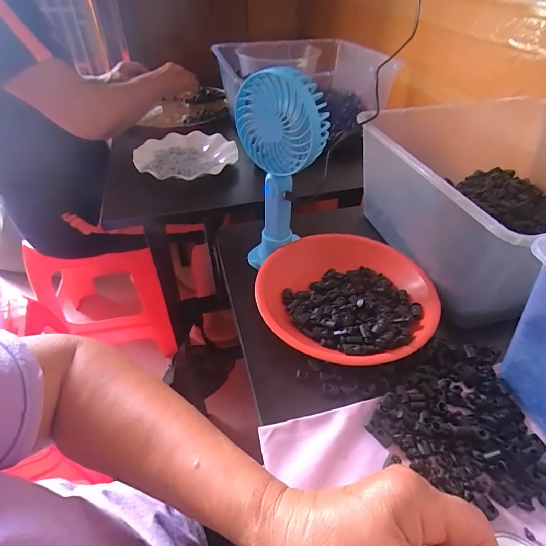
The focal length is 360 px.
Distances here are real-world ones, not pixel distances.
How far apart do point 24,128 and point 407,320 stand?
0.740 metres

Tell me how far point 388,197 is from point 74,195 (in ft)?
2.189

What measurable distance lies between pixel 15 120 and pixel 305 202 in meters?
0.552

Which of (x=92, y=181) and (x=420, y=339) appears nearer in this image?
(x=420, y=339)

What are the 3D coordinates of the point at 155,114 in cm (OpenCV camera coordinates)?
(-27.9, -37.4, 85.8)

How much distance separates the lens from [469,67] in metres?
0.693

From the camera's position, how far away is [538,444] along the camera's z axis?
29.6 cm

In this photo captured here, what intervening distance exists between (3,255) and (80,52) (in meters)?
0.841

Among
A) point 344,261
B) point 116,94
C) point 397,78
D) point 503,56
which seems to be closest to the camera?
point 344,261

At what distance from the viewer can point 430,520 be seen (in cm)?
19.1

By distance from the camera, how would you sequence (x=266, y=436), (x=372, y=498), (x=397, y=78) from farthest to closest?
(x=397, y=78) > (x=266, y=436) > (x=372, y=498)

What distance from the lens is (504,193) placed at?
510mm

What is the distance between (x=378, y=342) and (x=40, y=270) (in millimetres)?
1021

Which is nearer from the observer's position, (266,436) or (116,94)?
(266,436)

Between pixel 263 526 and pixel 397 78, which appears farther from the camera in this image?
pixel 397 78

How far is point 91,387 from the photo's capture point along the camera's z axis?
28.2cm

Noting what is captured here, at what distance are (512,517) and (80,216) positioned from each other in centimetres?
89.9

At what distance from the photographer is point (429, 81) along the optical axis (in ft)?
2.657

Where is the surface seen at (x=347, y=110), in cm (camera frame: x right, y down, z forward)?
(15.4, -33.6, 74.7)

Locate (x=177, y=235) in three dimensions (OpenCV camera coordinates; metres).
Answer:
(-0.276, -0.108, 1.044)

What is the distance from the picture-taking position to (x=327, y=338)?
1.212 feet

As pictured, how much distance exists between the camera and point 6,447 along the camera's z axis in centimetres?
23.3

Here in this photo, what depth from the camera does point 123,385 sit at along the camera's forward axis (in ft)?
0.929
